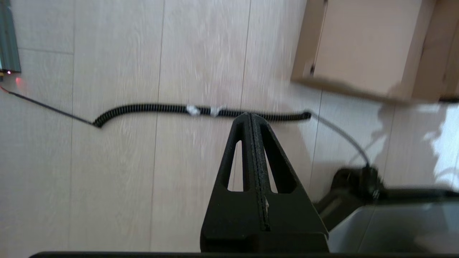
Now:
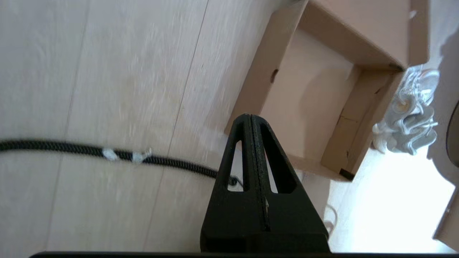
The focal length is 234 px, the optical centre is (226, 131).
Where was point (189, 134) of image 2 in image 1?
[257, 86]
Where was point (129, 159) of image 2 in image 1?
[208, 114]
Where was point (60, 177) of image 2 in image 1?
[157, 135]
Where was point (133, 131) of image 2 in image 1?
[208, 89]
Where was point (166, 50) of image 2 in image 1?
[227, 13]
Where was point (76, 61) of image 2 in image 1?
[161, 37]
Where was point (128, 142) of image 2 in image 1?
[205, 98]
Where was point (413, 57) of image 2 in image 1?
out of view
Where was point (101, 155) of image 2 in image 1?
[185, 112]
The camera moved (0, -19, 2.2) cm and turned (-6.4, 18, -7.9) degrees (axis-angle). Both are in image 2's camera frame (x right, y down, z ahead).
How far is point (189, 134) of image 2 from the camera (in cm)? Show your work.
Same point in image 1: (257, 86)
Lens distortion: small
Corrected for the turn = (257, 86) rotated by (6.4, -18, 7.9) degrees = (191, 58)
Shift in y = 58 - 134 = -76 px
Pixels from centre = 58 - 131 = -73 px
Depth = (focal length * move down - pixels from centre * move ahead) / shift = (234 * (-19) - (-73) * 2.2) / (-76) = (-4446 - (-160.6)) / (-76) = -4285.4 / (-76) = 56.4 cm
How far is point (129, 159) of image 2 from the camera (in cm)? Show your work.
Same point in image 1: (208, 114)
Lens distortion: small
Corrected for the turn = (208, 114) rotated by (6.4, -18, 7.9) degrees = (134, 77)
Shift in y = 77 - 159 = -82 px
Pixels from centre = 77 - 131 = -54 px
Depth = (focal length * move down - pixels from centre * move ahead) / shift = (234 * (-19) - (-54) * 2.2) / (-82) = (-4446 - (-118.8)) / (-82) = -4327.2 / (-82) = 52.8 cm
